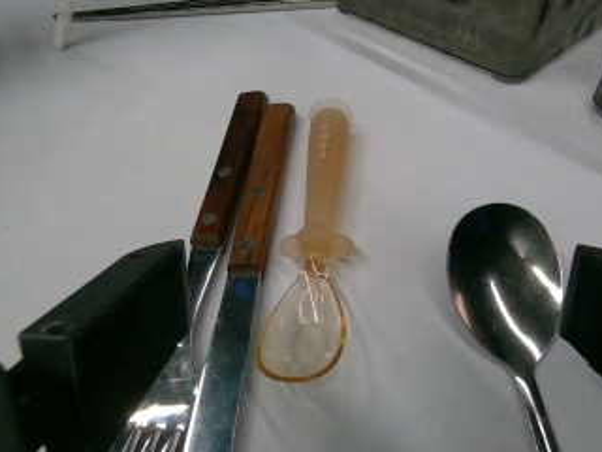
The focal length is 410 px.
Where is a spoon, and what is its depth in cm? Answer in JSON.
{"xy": [303, 336], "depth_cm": 13.4}
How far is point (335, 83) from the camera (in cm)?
22.6
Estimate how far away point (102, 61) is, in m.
0.29
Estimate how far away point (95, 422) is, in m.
0.06
